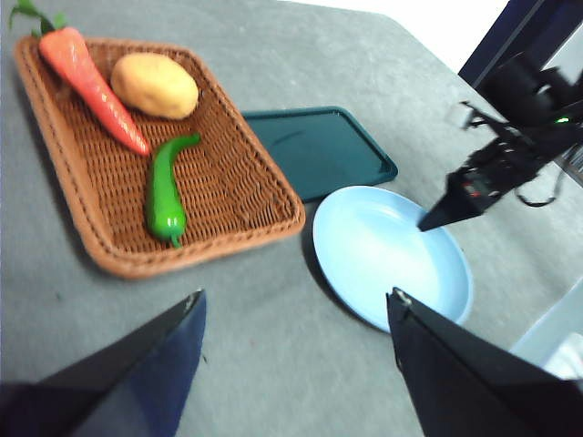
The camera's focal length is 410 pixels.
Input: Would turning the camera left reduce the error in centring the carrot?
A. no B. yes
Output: B
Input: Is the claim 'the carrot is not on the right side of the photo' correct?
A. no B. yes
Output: B
